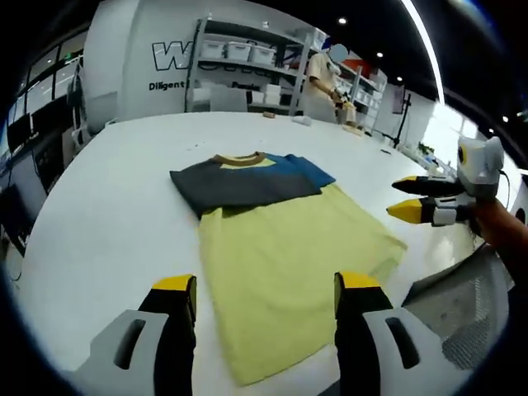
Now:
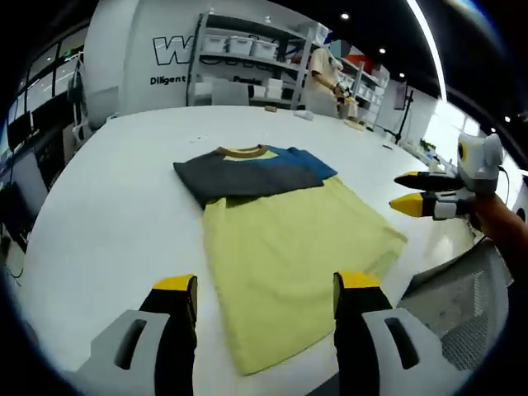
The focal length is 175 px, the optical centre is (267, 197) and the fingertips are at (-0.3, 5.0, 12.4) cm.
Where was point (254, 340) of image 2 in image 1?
[251, 351]
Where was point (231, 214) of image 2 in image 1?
[227, 223]
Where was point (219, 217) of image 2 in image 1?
[215, 227]
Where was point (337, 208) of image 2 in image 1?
[334, 215]
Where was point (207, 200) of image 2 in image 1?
[203, 211]
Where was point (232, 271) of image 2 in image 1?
[228, 281]
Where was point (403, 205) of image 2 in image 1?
[401, 211]
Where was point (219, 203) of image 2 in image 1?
[215, 213]
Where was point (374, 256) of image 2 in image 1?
[373, 263]
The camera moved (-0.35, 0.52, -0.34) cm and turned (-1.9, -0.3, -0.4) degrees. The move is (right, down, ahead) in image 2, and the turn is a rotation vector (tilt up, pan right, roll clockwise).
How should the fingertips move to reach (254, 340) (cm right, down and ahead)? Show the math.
In image 1: (251, 351)
Lens distortion: too large to triangulate
Estimated depth ≈ 12.7 cm
Right of the camera ≈ -1.3 cm
Down from the camera ≈ 13.8 cm
Offset = (right, down, depth) - fingertips = (-1.3, 13.8, 12.7) - (-0.3, 5.0, 12.4) = (-1.0, 8.8, 0.3) cm
Between the fingers? no
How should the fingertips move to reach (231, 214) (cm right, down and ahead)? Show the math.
In image 1: (227, 223)
Lens distortion: small
With the camera's turn undone = (227, 223) rotated by (1.9, 0.3, 0.4) degrees = (228, 217)
Parallax in x = 228 - 231 = -3 px, too small to triangulate
Estimated depth ≈ 26.0 cm
Right of the camera ≈ -5.5 cm
Down from the camera ≈ 2.4 cm
Offset = (right, down, depth) - fingertips = (-5.5, 2.4, 26.0) - (-0.3, 5.0, 12.4) = (-5.2, -2.6, 13.6) cm
Between the fingers? no
